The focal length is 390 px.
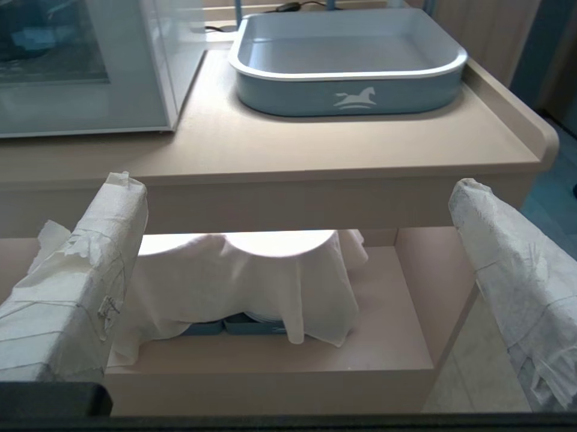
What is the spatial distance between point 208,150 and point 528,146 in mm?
384

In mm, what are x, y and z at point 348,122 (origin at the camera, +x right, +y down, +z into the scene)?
(80, -127, 535)

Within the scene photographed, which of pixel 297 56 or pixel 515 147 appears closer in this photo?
pixel 515 147

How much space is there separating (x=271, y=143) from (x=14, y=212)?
33.8 centimetres

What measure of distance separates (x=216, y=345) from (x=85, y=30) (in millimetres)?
631

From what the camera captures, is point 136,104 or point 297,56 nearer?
point 136,104

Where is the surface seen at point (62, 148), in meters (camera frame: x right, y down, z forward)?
(-0.295, -0.088, 0.492)

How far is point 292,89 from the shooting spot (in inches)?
20.73

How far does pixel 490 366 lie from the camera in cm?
119.9

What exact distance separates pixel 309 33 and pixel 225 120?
0.356 metres

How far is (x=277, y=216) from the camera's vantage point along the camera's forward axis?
50.0 centimetres

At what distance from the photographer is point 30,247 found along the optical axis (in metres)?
0.750

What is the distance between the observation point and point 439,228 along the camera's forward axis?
0.743 meters

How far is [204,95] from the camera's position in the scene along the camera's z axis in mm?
596

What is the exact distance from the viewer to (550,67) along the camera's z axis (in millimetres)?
2251

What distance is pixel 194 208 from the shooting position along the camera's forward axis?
0.488 metres

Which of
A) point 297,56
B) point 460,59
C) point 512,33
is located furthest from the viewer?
point 512,33

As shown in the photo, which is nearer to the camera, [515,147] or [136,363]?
[515,147]

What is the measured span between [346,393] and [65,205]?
26.79 inches

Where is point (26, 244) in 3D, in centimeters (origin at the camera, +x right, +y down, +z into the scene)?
(-51.9, 5.6, 74.1)

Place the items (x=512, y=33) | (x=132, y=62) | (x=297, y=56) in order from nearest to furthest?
1. (x=132, y=62)
2. (x=297, y=56)
3. (x=512, y=33)

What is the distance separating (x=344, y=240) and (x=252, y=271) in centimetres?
18.8

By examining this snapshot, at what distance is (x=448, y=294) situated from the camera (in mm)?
717
